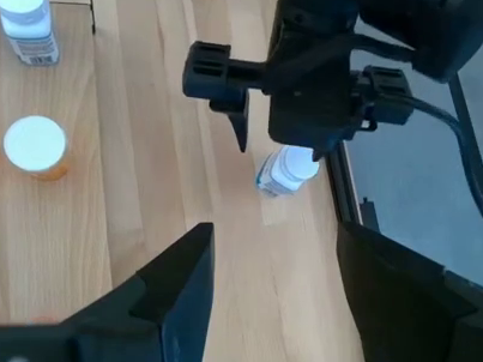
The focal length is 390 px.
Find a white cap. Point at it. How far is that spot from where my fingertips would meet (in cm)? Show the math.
Where the fingertips would meet: pixel (276, 244), depth ~ 10.9 cm
White cap: pixel (34, 138), depth ~ 30.6 cm
Ahead = object depth - fingertip depth = 30.6 - 10.9 = 19.7 cm
Right of the fingertips ~ -17.2 cm
Down from the fingertips ~ -5.0 cm
Distance = sqrt(ahead**2 + right**2 + down**2) = sqrt(19.7**2 + (-17.2)**2 + (-5.0)**2) = 26.6 cm
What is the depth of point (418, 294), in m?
0.067
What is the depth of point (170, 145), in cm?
45.2
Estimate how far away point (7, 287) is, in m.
0.338
